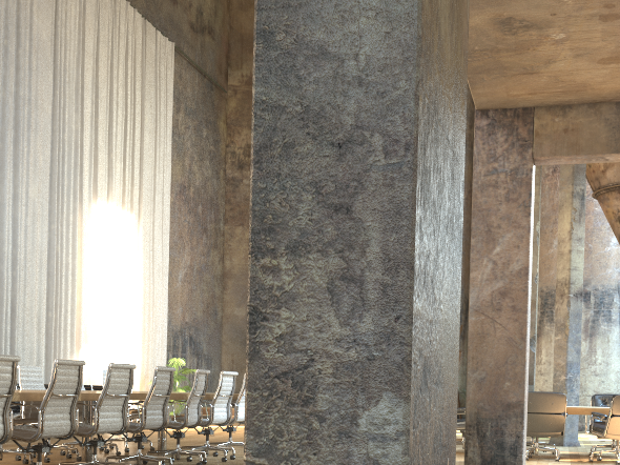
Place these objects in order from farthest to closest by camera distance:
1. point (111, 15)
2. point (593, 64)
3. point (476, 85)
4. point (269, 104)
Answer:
point (111, 15)
point (476, 85)
point (593, 64)
point (269, 104)

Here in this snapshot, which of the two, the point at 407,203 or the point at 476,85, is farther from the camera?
the point at 476,85

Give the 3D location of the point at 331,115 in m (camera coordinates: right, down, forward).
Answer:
(0.06, -0.30, 2.50)

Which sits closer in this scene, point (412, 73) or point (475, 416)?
point (412, 73)

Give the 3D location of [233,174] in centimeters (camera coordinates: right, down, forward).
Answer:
(-208, -154, 2589)

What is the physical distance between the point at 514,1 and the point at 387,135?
5.52 meters

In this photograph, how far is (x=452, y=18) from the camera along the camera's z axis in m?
3.12

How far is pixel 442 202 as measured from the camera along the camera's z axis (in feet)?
9.60

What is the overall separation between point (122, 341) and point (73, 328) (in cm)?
205

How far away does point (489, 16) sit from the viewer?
7877 millimetres

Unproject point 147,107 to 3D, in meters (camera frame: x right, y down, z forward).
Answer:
(-3.52, -2.63, 20.79)

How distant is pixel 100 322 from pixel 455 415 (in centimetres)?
1561

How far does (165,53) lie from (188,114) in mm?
1982

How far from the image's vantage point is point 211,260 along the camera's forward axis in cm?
2459

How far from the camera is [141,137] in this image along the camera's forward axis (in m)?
20.4

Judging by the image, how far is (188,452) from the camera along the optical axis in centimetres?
943

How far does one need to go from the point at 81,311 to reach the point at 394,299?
51.7ft

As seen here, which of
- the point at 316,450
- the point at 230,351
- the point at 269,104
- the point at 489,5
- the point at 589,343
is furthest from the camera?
the point at 230,351

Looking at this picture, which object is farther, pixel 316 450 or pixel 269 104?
pixel 269 104

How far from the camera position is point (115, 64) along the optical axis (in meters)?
19.3

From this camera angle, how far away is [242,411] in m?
11.2

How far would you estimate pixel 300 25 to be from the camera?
8.42 feet

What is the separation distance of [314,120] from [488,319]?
7.69 metres
